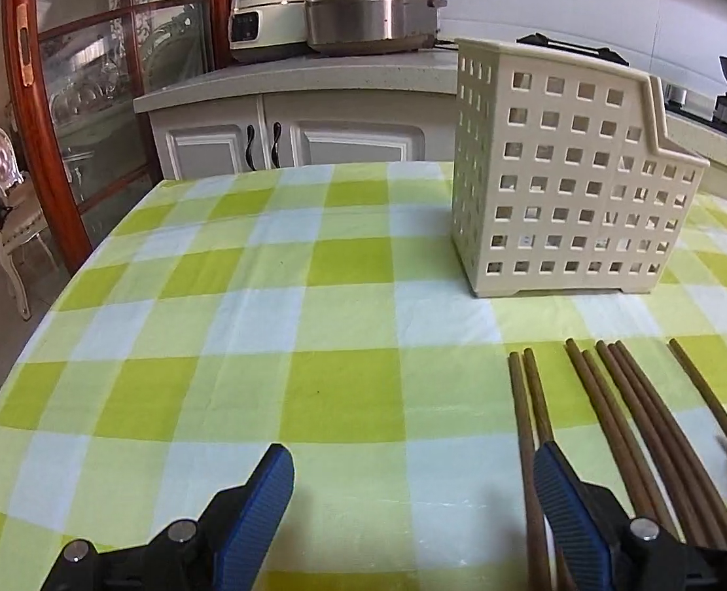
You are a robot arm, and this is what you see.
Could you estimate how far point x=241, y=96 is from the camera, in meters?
0.70 m

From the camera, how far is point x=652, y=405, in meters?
0.16 m

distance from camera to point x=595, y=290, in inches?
9 in

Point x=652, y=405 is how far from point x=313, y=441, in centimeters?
17 cm

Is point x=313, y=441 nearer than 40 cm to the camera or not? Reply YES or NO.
YES

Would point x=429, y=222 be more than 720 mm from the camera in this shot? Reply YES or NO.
NO

